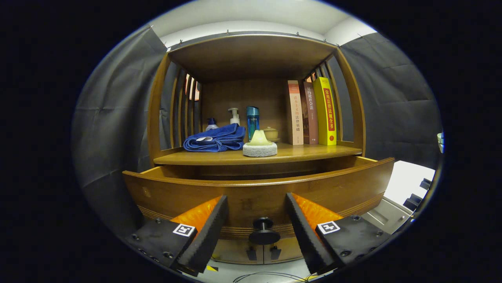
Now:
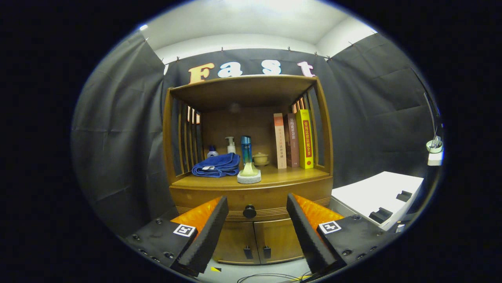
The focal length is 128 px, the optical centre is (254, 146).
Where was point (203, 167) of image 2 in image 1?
[197, 138]
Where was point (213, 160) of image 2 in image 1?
[211, 131]
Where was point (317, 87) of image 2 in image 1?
[338, 55]
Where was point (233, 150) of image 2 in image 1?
[237, 122]
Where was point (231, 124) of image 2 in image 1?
[236, 96]
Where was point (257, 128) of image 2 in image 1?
[267, 101]
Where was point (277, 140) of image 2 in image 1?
[292, 110]
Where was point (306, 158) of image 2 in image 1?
[329, 132]
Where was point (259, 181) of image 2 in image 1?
[274, 153]
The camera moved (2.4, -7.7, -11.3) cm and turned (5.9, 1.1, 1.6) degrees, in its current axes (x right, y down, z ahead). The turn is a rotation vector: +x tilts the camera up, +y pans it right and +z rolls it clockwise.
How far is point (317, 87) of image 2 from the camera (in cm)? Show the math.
Same point in image 1: (338, 55)
Lens distortion: too large to triangulate
Estimated depth ≈ 39.4 cm
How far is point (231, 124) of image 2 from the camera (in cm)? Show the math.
Same point in image 1: (236, 96)
Lens distortion: too large to triangulate
Estimated depth ≈ 73.5 cm
